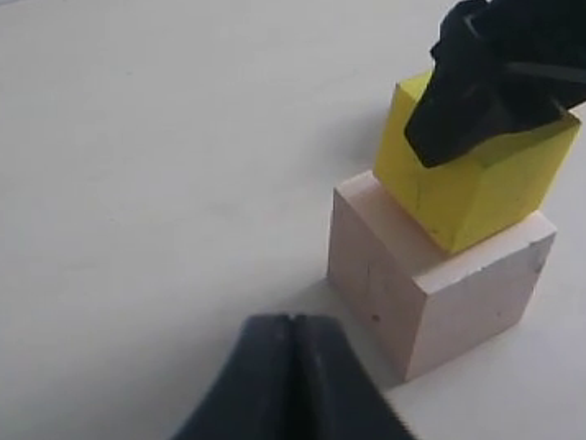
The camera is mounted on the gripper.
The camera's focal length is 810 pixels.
**From this vantage point, how far off is the spot at (529, 357)? Tell me briefly.**
Looks like 44.3 centimetres.

**From this vantage point, how far off is the spot at (245, 309)? Tell me briefly.**
Looks like 45.6 centimetres.

**From this vantage point, how far off is the spot at (486, 304)? Tell me briefly.**
Looks like 41.2 centimetres.

**From this vantage point, how far off is the spot at (51, 403)? Tell me briefly.**
Looks like 41.5 centimetres.

**From this vantage point, how far off is the spot at (419, 68)? Tell me briefly.**
Looks like 60.2 centimetres.

**From this vantage point, how far off is the spot at (489, 276)? Tell me briefly.**
Looks like 39.2 centimetres.

